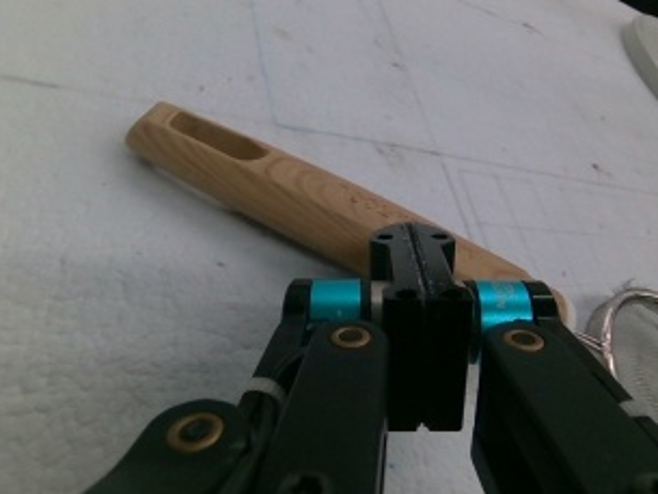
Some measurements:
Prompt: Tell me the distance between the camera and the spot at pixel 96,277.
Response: Somewhere near 100 millimeters.

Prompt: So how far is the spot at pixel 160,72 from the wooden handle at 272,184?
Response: My estimate is 55 millimeters.

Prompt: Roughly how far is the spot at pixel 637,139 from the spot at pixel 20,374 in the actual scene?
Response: ~317 millimeters

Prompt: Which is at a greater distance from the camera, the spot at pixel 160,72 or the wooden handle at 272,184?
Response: The spot at pixel 160,72, it's more distant.

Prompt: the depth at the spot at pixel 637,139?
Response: I'd say 270 millimeters.

